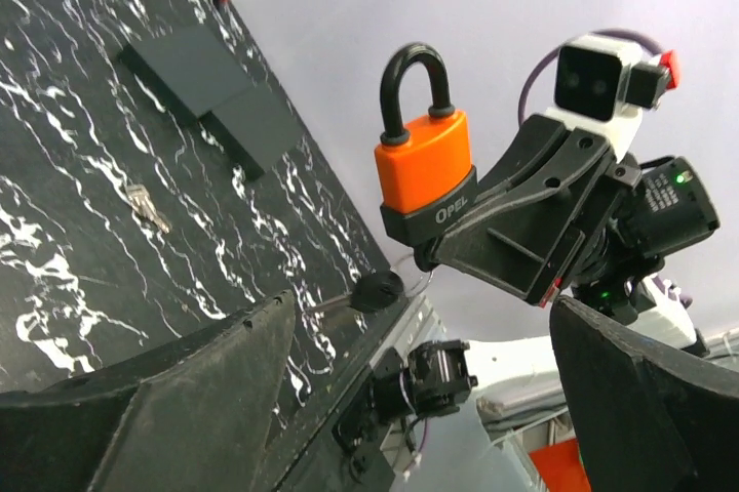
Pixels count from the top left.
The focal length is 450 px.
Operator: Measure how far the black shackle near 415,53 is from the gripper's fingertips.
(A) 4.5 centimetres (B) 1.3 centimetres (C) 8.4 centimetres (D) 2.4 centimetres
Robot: (C)
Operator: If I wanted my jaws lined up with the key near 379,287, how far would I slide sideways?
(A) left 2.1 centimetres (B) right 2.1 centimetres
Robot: (A)
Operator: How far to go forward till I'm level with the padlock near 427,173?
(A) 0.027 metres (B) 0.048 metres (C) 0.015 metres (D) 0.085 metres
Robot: (B)
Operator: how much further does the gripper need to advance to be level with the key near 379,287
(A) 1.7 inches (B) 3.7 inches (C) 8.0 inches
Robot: (A)
